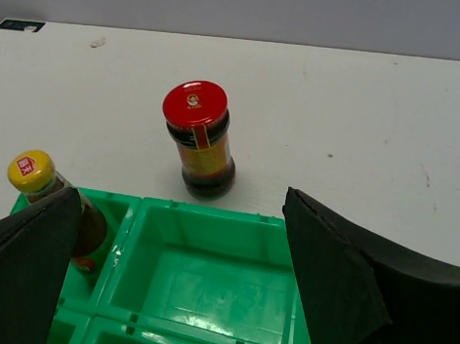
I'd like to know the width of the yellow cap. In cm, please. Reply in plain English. About 3.2 centimeters across.
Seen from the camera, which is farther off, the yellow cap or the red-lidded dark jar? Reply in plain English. That would be the red-lidded dark jar.
